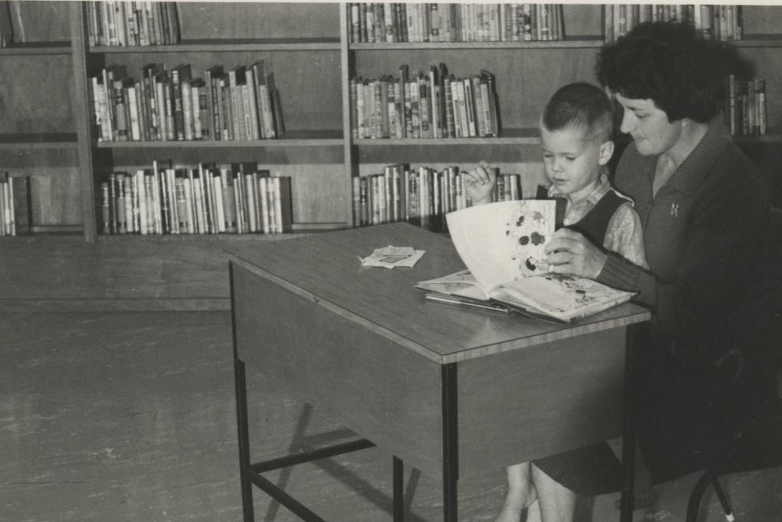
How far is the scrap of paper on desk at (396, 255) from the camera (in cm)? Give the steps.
Opposite edges: (360, 258), (417, 262)
Physical size ≈ 11.7 cm
Size in the image = √((417 − 360)² + (262 − 258)²) = 57 px
Focal length ≈ 1180 px
Distance = focal length × physical size ÷ size in the image = 1180 × 11.7 ÷ 57 = 242.2 cm
